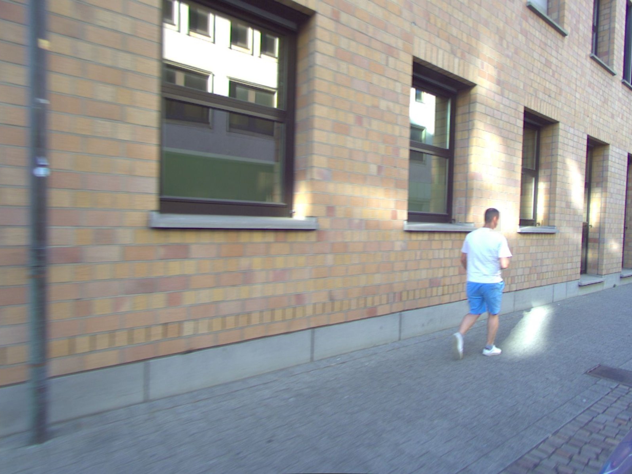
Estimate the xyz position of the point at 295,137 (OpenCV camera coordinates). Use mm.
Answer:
(-224, -1039, 4245)

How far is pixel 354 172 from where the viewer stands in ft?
14.3

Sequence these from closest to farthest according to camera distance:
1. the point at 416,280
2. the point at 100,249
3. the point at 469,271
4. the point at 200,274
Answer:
the point at 100,249
the point at 200,274
the point at 469,271
the point at 416,280

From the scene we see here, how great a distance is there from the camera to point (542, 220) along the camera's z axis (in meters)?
7.78

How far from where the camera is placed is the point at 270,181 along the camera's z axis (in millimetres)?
4173

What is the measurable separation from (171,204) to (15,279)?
1.26 metres

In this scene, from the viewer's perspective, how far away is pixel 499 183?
6229 millimetres

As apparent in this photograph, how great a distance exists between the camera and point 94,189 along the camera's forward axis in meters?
2.88

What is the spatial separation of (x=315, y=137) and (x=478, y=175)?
120 inches

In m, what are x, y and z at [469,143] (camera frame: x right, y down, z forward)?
(2.33, -1.37, 5.87)

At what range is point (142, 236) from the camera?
10.2 feet

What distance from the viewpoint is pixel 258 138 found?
397cm

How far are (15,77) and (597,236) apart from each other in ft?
37.5

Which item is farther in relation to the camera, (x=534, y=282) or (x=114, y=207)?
(x=534, y=282)

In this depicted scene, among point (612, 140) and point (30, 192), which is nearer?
point (30, 192)

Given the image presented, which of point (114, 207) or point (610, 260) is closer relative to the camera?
point (114, 207)

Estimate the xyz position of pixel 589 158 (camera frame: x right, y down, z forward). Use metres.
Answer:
(6.94, -1.92, 9.66)

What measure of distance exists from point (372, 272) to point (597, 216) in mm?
8172

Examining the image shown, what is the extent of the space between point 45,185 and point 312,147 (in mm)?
2299

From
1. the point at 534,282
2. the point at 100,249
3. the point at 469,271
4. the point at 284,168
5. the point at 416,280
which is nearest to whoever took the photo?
the point at 100,249

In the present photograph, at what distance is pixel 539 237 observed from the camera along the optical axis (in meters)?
7.19

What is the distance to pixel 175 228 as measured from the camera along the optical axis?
3237 mm

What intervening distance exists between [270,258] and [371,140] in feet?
5.98
